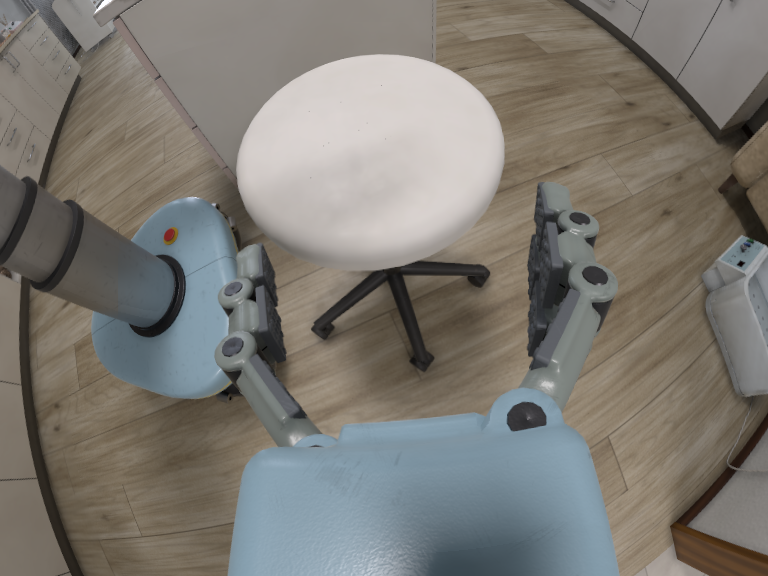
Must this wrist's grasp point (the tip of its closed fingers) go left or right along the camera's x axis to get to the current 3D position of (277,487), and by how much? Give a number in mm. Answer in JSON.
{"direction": "left", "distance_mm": 25}

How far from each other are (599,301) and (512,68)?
1.459 m

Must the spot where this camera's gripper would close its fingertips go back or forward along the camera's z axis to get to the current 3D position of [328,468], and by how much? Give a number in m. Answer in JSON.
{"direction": "back", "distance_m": 0.092}

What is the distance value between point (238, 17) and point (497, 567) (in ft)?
2.324

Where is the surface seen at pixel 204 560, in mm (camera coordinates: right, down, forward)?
(-535, 812, 677)

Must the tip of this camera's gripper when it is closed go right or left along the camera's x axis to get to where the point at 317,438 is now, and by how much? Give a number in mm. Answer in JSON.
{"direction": "left", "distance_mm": 22}

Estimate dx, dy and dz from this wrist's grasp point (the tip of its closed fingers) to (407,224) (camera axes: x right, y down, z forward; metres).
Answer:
(0.015, -0.039, 0.167)

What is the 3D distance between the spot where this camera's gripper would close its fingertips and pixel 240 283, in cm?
6.8

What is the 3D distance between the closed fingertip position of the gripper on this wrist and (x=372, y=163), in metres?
0.222

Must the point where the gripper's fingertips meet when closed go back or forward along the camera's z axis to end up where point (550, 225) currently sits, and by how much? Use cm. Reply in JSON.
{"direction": "back", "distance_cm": 4.3}

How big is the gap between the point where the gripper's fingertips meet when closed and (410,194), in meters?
0.191

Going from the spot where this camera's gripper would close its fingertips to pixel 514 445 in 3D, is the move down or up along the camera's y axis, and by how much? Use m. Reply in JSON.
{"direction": "down", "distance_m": 0.047}

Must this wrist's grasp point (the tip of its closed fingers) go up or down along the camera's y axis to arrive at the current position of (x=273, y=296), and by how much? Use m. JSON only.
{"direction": "down", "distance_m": 0.024}

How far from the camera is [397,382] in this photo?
808 millimetres

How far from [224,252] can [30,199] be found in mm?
427

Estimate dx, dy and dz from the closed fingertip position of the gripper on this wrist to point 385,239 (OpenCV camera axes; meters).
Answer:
(-0.005, -0.024, 0.167)

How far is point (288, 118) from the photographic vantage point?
0.372 m

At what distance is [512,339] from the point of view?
31.98 inches

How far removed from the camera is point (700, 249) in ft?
2.699

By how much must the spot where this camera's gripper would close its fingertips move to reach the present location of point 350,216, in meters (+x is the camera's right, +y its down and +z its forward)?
(-0.039, -0.048, 0.175)
